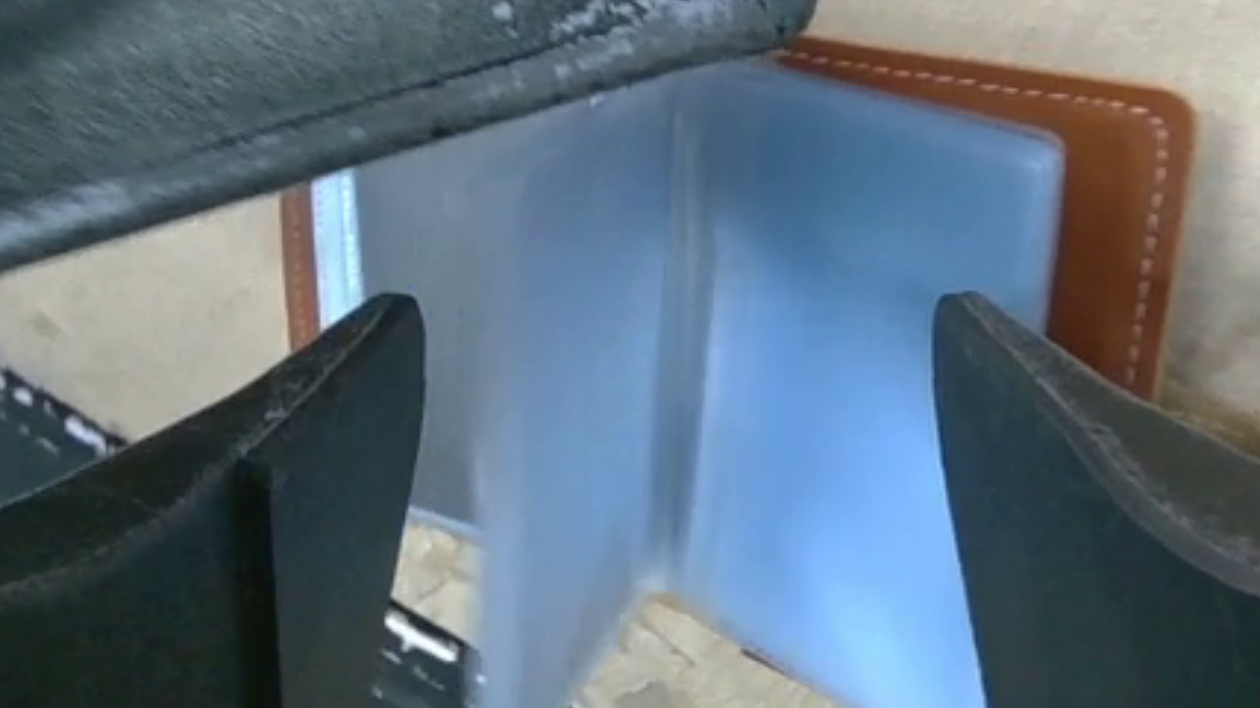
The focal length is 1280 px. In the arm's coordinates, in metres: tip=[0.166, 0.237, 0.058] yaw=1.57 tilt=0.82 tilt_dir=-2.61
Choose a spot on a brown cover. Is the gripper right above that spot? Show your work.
Brown cover: pixel (1120, 124)
Going straight down, the gripper lands at: (816, 238)
Offset right in the image: about 0.040 m
Offset up in the image: about 0.019 m
Image right, in the arm's axes = (cos(yaw), sin(yaw)) = (cos(1.57), sin(1.57)) = (0.001, 1.000)
Image up, in the arm's axes = (-sin(yaw), cos(yaw)) = (-1.000, 0.001)
Move = offset right * image right + offset up * image up = 0.040 * (0.001, 1.000) + 0.019 * (-1.000, 0.001) = (-0.019, 0.040) m
Target = tip + move = (0.166, 0.237) + (-0.019, 0.040) = (0.147, 0.277) m
Distance to move = sqrt((-0.019)^2 + 0.040^2) = 0.044 m
Lined up (within 0.02 m)? 0.044 >= 0.02, so no
